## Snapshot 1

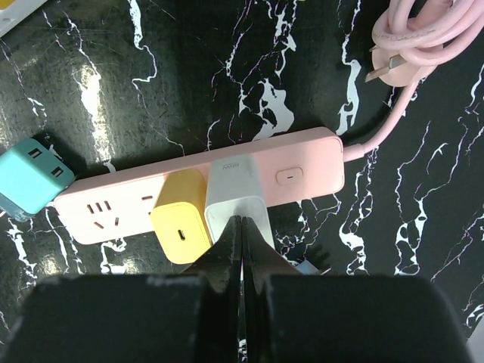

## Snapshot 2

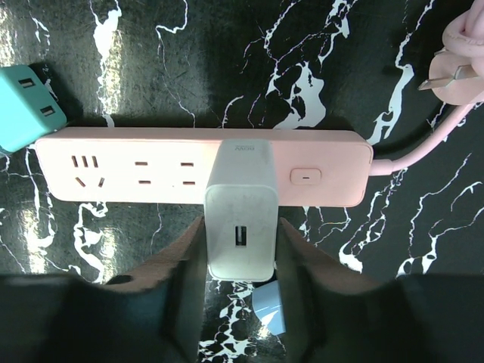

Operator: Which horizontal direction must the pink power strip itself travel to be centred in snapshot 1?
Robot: right
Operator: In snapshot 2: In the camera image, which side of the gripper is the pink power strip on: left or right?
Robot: left
